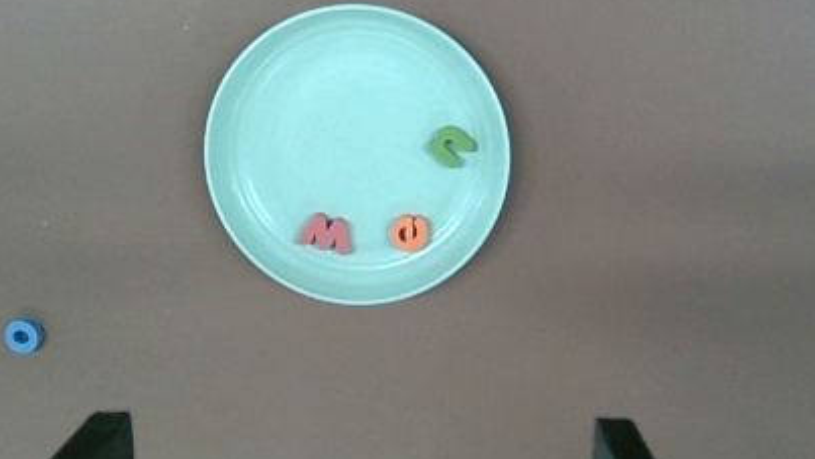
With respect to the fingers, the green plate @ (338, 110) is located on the left.
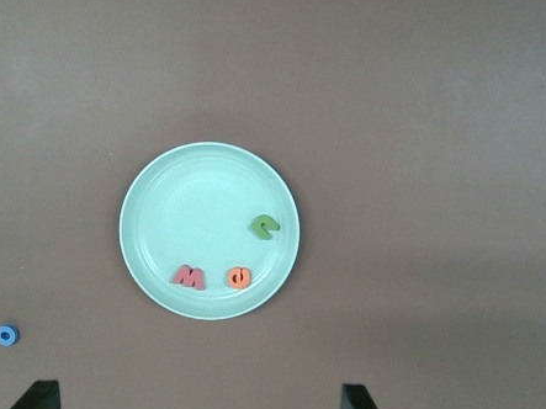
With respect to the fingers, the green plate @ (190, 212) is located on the left.
